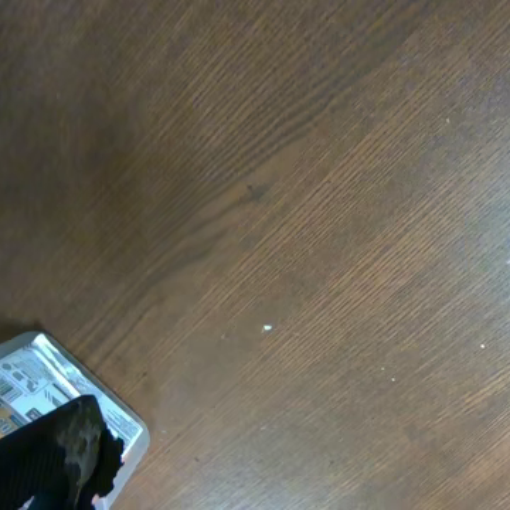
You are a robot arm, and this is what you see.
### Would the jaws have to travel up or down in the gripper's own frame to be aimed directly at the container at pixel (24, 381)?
down

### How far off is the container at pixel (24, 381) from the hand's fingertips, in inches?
9.6 inches

